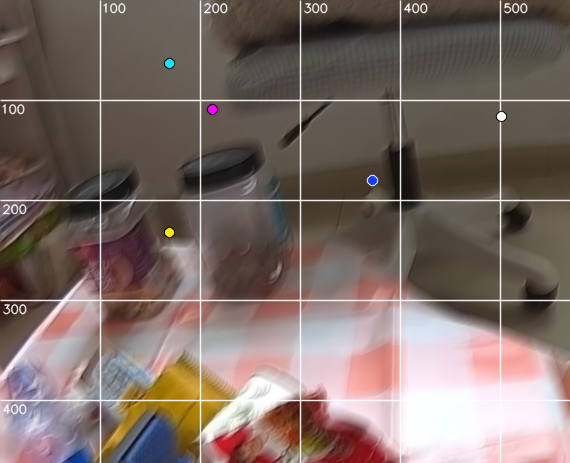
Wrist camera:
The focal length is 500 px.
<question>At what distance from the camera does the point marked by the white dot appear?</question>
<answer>approx. 127 cm</answer>
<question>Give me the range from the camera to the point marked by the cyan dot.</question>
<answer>approx. 137 cm</answer>
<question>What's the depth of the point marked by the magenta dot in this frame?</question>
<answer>approx. 142 cm</answer>
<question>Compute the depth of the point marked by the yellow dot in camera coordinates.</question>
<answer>approx. 155 cm</answer>
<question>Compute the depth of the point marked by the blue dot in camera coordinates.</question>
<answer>approx. 142 cm</answer>
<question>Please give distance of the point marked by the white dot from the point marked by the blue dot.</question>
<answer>approx. 41 cm</answer>
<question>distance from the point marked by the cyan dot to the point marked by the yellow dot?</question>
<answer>approx. 51 cm</answer>
